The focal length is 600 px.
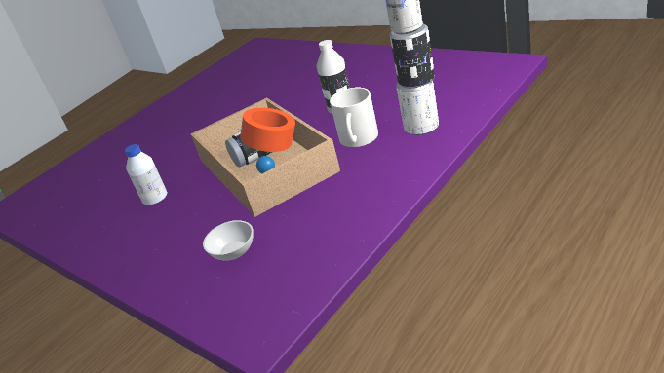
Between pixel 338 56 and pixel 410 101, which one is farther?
pixel 338 56

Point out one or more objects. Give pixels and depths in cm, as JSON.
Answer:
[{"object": "bottle", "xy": [144, 175], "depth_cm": 124.3}, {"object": "bowl", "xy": [229, 240], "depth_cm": 110.4}, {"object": "can", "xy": [418, 108], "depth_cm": 122.9}]

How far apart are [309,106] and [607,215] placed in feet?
3.395

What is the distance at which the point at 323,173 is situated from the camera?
3.952ft

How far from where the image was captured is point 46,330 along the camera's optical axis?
6.679ft

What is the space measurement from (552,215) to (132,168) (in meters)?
1.337

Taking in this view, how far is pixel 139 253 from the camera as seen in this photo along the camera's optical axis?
1144 mm

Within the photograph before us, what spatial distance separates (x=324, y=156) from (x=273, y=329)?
398 mm

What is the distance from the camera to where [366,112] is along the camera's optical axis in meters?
1.252

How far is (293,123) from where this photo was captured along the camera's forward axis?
1232 millimetres

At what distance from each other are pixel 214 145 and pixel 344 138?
1.024 feet

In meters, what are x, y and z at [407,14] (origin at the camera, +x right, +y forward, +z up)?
(0.139, 1.127, 0.321)

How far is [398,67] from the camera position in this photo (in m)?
1.197

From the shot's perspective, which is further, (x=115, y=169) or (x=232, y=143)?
(x=115, y=169)

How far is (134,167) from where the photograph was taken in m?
1.233

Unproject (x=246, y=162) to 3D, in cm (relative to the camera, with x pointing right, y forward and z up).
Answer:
(-18.6, 129.8, 5.3)

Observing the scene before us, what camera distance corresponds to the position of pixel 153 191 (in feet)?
4.159
